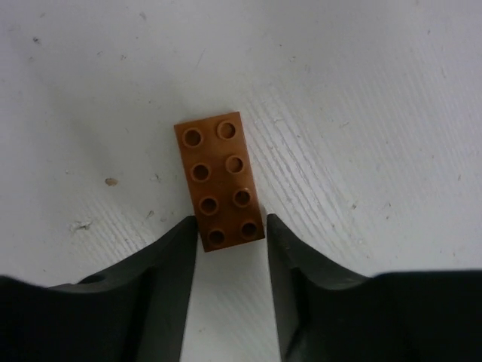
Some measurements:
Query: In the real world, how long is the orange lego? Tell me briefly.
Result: The estimated length of the orange lego is 2.4 inches.
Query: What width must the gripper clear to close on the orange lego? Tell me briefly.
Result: The estimated width of the orange lego is 1.2 inches.
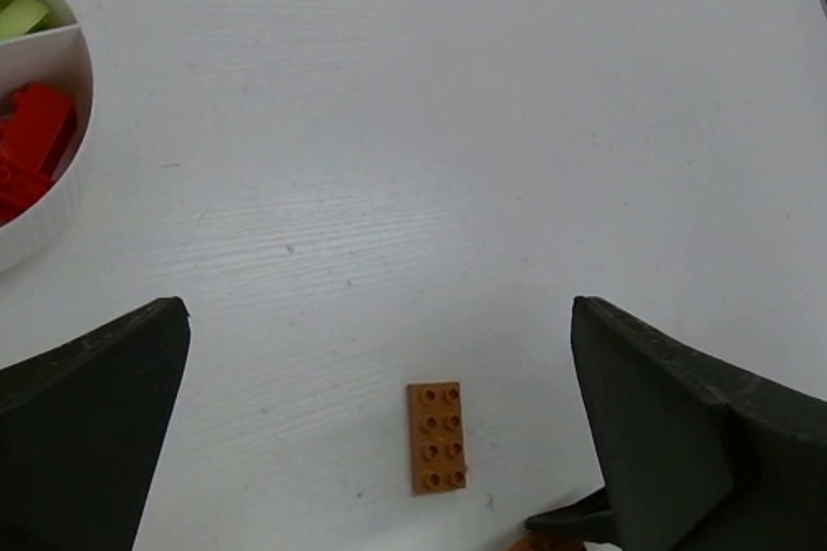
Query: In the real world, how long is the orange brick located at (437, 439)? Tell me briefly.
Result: The estimated length of the orange brick located at (437, 439) is 2.4 inches.
